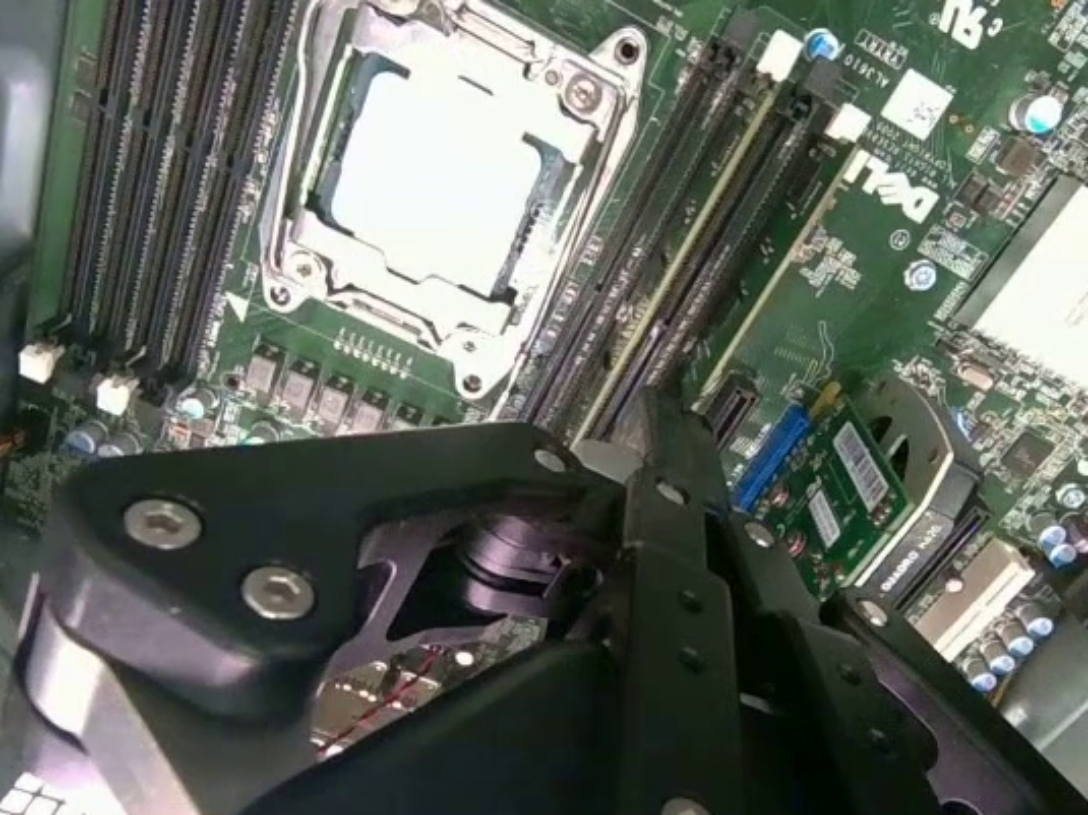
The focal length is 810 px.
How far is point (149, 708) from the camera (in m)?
0.07
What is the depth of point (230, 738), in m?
0.07
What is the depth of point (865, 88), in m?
0.19
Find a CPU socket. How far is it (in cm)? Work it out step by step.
Location: (456, 143)
Opposite edges: (279, 157), (588, 221)
Apparent span = sqrt((588 - 279)**2 + (221 - 157)**2) = 316 px
Physical span ~ 7.7 cm
Distance = focal length * physical span / apparent span = 810 * 7.7 / 316 = 19.7 cm
